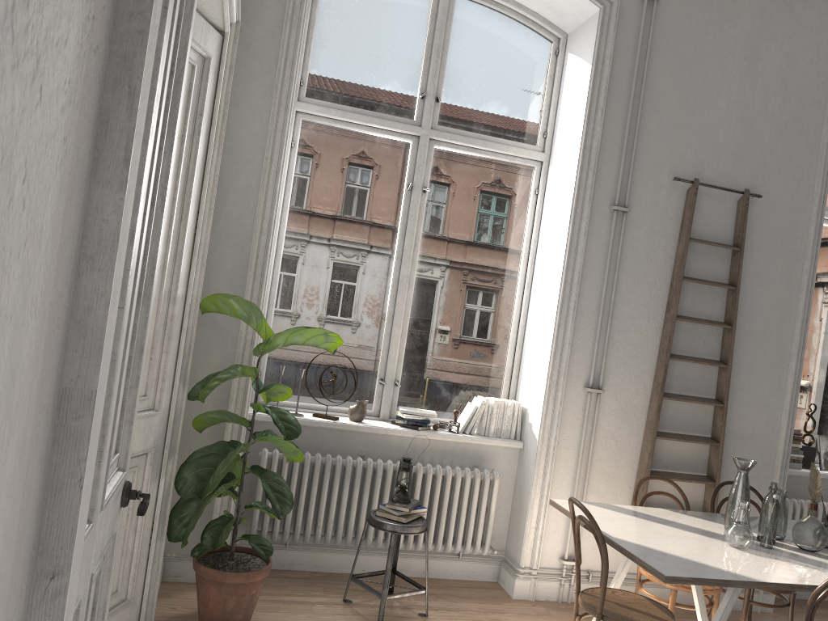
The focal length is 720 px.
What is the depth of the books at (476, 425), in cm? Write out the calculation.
Edge pixels: (486, 401), (472, 434)
Real span ~ 23.8 cm
Apparent span = sqrt((486 - 472)**2 + (434 - 401)**2) = 36 px
Depth = focal length * real span / apparent span = 720 * 23.8 / 36 = 476.0 cm
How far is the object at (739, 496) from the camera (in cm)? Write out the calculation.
Edge pixels: (736, 457), (726, 530)
Real span ~ 38.4 cm
Apparent span = sqrt((736 - 726)**2 + (530 - 457)**2) = 74 px
Depth = focal length * real span / apparent span = 720 * 38.4 / 74 = 373.6 cm
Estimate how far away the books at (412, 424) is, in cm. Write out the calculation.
Edge pixels: (394, 422), (429, 425)
Real span ~ 22.8 cm
Apparent span = sqrt((429 - 394)**2 + (425 - 422)**2) = 35 px
Depth = focal length * real span / apparent span = 720 * 22.8 / 35 = 469.0 cm
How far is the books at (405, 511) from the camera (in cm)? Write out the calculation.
Edge pixels: (378, 508), (427, 511)
Real span ~ 28.2 cm
Apparent span = sqrt((427 - 378)**2 + (511 - 508)**2) = 49 px
Depth = focal length * real span / apparent span = 720 * 28.2 / 49 = 414.4 cm
